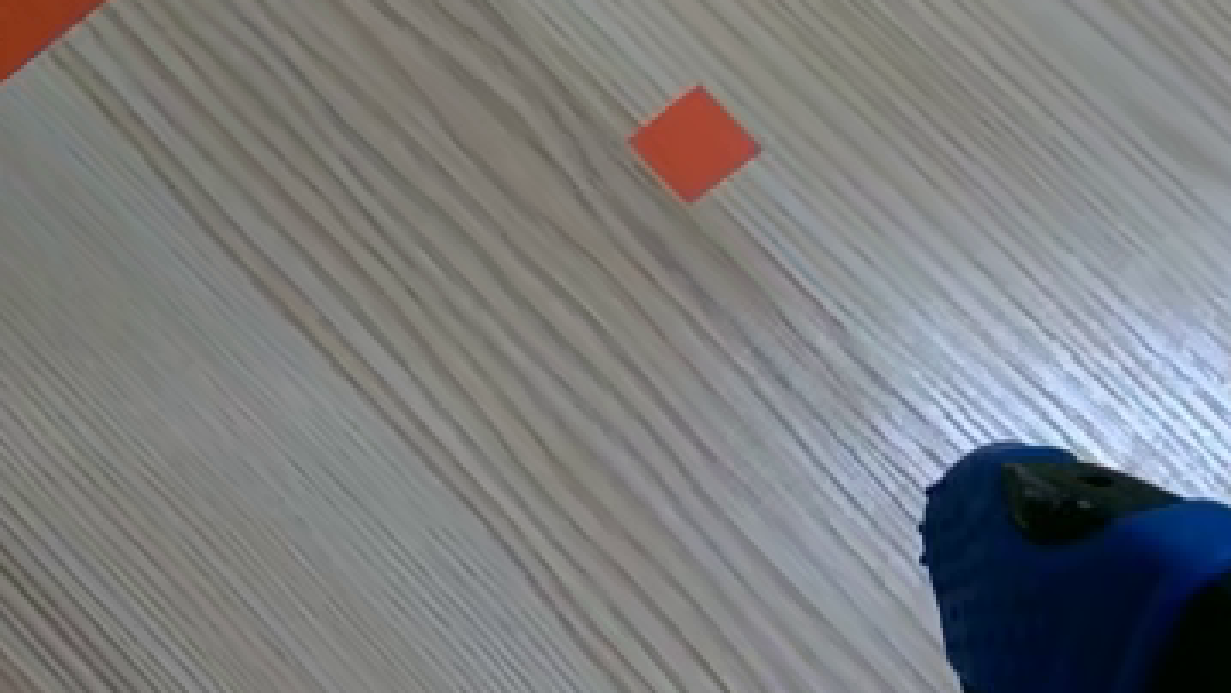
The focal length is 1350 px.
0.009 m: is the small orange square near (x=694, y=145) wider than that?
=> Yes.
